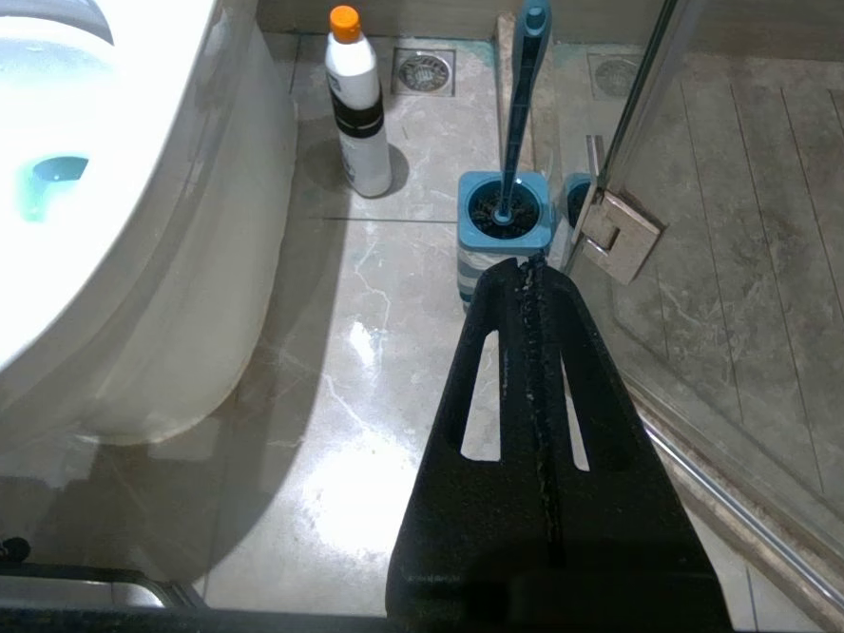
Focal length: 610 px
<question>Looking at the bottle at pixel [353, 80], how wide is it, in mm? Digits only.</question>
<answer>55</answer>
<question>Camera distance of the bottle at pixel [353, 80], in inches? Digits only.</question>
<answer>26.0</answer>
